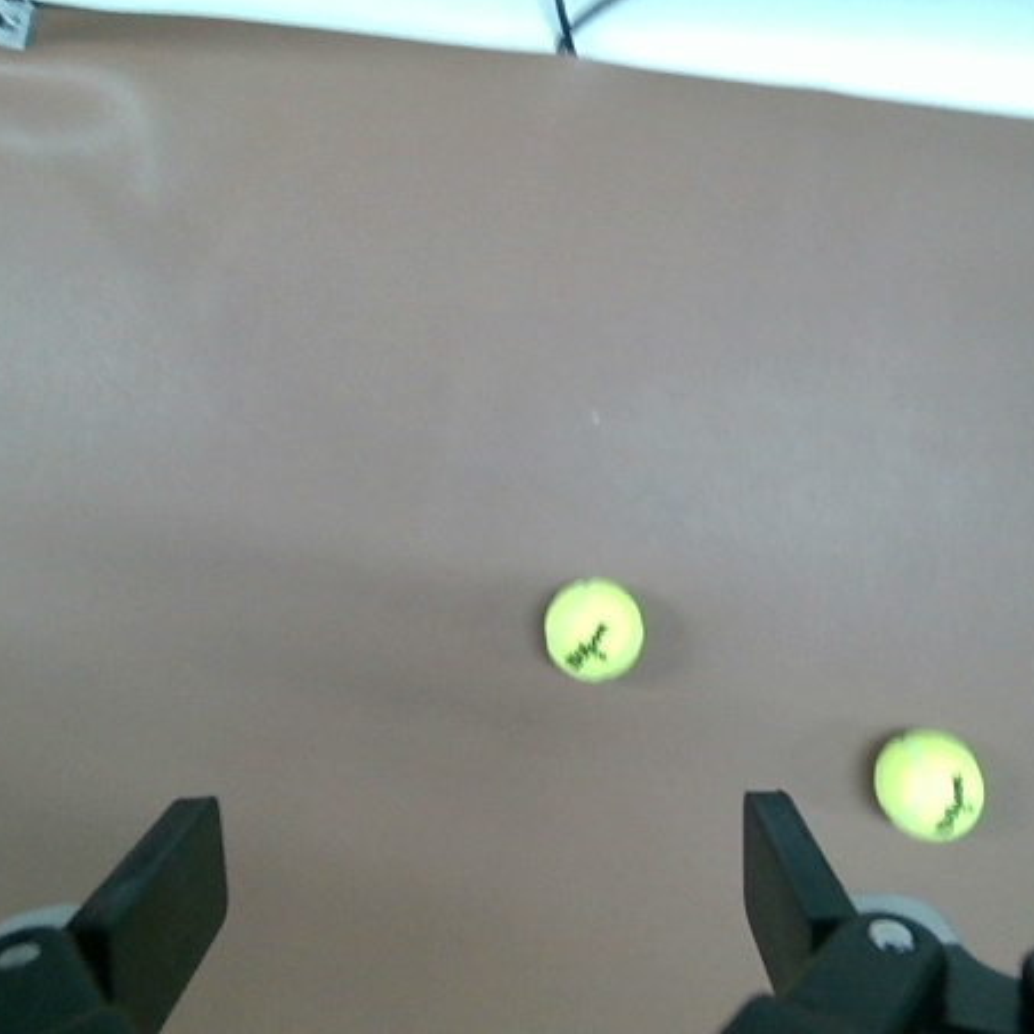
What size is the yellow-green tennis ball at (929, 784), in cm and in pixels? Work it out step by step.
Physical span ≈ 7.0 cm
Edges: (929, 730), (929, 840)
Span in the image = 840 − 730 = 110 px
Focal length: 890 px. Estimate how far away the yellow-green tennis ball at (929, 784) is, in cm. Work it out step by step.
Distance = focal length × physical span ÷ span in the image = 890 × 7.0 ÷ 110 = 56.6 cm
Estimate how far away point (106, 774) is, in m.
0.694
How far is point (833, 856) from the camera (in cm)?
63.2
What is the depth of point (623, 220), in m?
0.665
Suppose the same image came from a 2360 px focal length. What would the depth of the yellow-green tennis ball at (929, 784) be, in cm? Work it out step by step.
Distance = focal length × physical span ÷ span in the image = 2360 × 7.0 ÷ 110 = 150.2 cm
